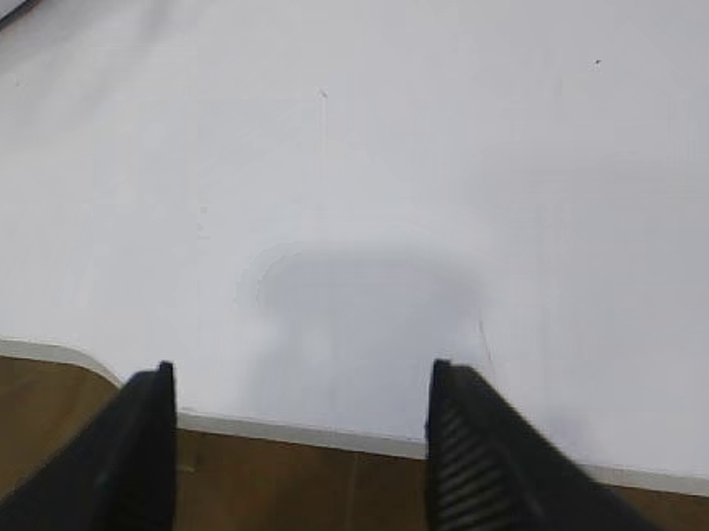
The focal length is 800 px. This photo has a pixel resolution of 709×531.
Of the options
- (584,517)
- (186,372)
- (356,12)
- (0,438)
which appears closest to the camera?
(584,517)

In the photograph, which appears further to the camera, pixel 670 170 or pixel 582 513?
pixel 670 170

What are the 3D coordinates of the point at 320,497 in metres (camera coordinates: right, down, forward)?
(-0.048, 0.319, 1.105)

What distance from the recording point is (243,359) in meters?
0.347

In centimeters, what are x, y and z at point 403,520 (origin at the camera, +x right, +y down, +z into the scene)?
(6.5, 34.3, 109.1)

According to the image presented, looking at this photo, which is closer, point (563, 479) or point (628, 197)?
point (563, 479)

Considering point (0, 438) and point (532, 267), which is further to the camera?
point (0, 438)

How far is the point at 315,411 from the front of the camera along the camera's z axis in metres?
0.334

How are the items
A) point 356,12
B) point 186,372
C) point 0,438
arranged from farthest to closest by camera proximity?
1. point 0,438
2. point 356,12
3. point 186,372

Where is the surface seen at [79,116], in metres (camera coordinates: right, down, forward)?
(-0.151, -0.082, 0.431)

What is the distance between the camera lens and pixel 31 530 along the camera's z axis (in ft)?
0.248

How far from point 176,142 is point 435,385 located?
0.334 meters

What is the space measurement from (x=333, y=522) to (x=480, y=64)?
78.7 centimetres

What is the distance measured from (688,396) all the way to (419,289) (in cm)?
11.9

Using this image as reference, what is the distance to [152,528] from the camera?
10.3cm

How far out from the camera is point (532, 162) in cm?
41.5

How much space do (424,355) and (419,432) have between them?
0.117ft

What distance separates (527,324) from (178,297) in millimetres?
157

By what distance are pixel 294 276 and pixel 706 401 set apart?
0.182 metres

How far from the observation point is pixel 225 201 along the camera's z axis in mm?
398

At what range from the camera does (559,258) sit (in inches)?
14.96

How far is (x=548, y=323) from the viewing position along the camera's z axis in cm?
35.9

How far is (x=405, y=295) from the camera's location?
0.367 meters
